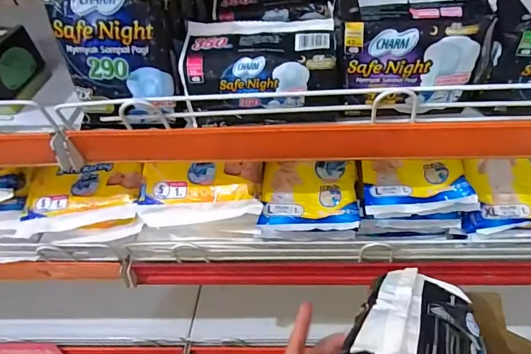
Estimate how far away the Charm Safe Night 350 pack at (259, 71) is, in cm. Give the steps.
Edges: (180, 74), (337, 70)
Physical size ≈ 15.2 cm
Size in pixels = √((337 - 180)² + (74 - 70)²) = 157 px
Focal length ≈ 410 px
Distance from the camera = focal length · physical size / size in pixels = 410 · 15.2 / 157 = 39.7 cm
